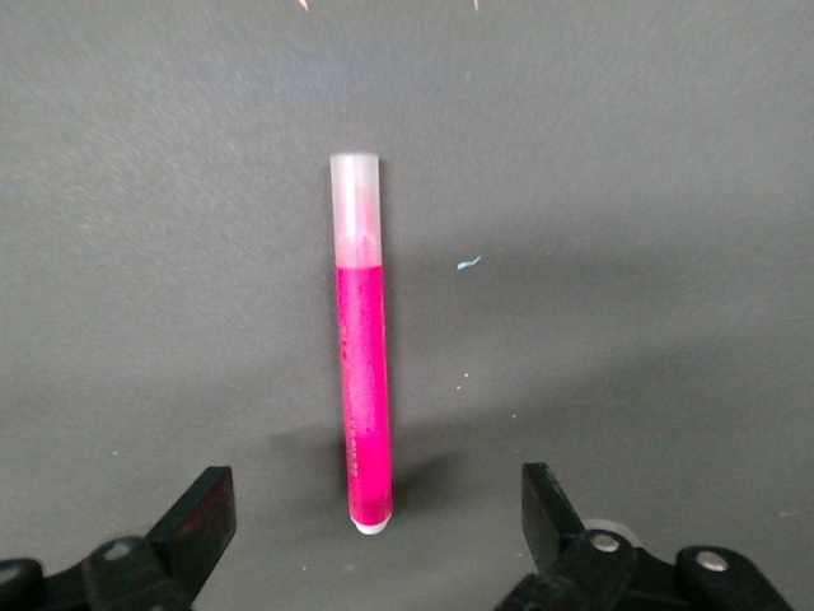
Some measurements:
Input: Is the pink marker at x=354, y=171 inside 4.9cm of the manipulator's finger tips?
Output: no
